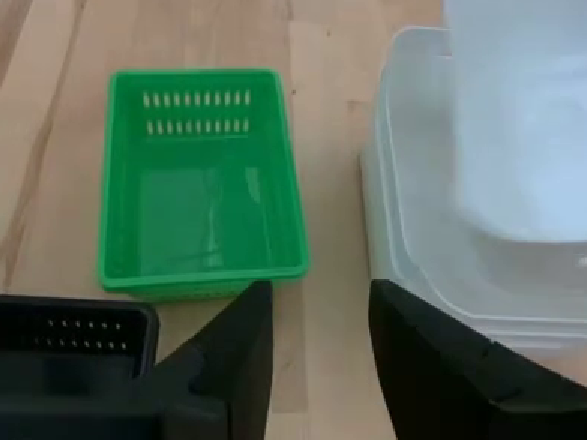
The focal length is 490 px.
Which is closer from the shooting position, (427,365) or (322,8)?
(427,365)

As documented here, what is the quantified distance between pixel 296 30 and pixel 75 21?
0.192 metres

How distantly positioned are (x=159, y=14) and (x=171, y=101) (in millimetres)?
145

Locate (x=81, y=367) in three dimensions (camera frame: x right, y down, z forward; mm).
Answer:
(-117, 81, 265)

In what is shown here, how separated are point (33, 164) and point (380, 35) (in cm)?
31.1

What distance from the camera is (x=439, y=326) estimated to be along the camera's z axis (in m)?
0.081

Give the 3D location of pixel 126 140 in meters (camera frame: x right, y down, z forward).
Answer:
(-0.110, -0.053, 0.317)

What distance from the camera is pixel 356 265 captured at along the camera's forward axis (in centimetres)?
32.4

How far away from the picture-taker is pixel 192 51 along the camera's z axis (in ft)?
1.338

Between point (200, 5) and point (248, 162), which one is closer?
point (248, 162)

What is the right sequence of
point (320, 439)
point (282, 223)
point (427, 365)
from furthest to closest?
point (282, 223)
point (320, 439)
point (427, 365)

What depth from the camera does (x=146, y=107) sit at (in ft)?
1.075

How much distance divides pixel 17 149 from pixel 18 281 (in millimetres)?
104

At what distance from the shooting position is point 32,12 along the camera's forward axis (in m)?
0.408

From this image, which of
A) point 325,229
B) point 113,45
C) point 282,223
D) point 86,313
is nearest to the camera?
point 86,313

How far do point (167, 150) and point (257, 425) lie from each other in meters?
0.293

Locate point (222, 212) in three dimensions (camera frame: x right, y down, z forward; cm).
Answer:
(-4.8, -0.5, 32.8)

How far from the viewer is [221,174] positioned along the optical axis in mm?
344

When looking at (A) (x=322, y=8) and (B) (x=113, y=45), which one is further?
(A) (x=322, y=8)

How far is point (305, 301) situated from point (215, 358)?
243 millimetres

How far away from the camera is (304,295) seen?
12.24 inches

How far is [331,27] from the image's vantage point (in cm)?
44.3

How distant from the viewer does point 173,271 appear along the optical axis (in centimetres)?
30.2
